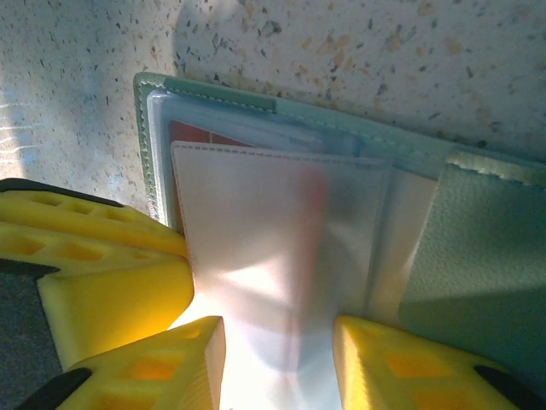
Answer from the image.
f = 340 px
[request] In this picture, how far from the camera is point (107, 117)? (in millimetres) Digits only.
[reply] 153
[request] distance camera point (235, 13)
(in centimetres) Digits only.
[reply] 8.6
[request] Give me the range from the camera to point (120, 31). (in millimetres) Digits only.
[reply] 123
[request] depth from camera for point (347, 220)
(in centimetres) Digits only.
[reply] 7.5
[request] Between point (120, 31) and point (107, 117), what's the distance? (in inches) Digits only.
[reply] 1.7
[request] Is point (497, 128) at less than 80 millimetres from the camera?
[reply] yep
